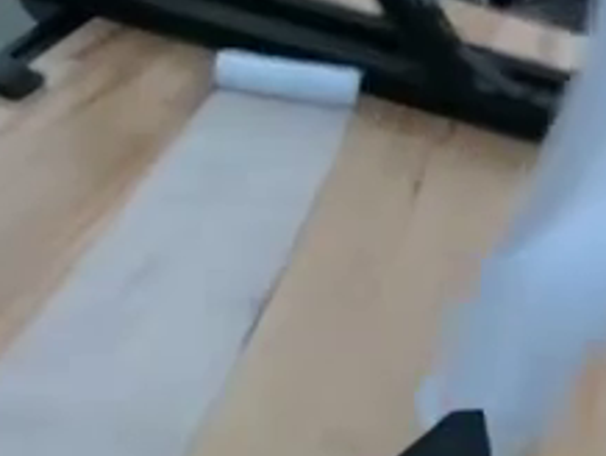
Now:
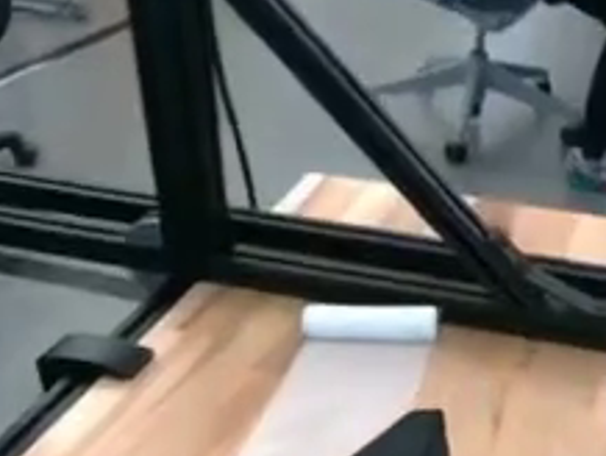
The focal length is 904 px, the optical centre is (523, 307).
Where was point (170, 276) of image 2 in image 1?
[63, 7]
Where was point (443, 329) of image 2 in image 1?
[363, 97]
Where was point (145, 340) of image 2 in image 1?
[36, 64]
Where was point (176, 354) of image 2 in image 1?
[71, 82]
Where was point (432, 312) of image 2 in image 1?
[354, 77]
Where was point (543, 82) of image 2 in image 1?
out of view
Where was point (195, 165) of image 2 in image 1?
out of view
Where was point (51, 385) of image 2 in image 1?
out of view
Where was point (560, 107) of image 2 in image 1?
out of view
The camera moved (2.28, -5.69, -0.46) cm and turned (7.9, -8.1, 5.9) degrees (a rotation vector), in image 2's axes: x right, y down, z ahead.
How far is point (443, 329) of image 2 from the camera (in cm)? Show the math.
Same point in image 1: (363, 97)
Lens distortion: small
With the camera's turn undone = (363, 97) rotated by (-7.9, 8.1, -5.9) degrees = (481, 238)
Parallax in y = 238 - 329 = -91 px
Pixels from centre = 238 - 307 = -69 px
Depth = (focal length · move down - pixels from centre · move ahead) / parallax = (904 · (-5.69) - (-69) · (-0.46)) / (-91) = (-5143.76 - 31.74) / (-91) = -5175.5 / (-91) = 56.9 cm
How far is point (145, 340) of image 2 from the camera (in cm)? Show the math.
Same point in image 1: (36, 64)
Lens distortion: small
With the camera's turn undone = (36, 64) rotated by (-7.9, 8.1, -5.9) degrees = (185, 245)
Parallax in y = 245 - 340 = -95 px
Pixels from centre = 245 - 307 = -62 px
Depth = (focal length · move down - pixels from centre · move ahead) / parallax = (904 · (-5.69) - (-62) · (-0.46)) / (-95) = (-5143.76 - 28.52) / (-95) = -5172.28 / (-95) = 54.4 cm
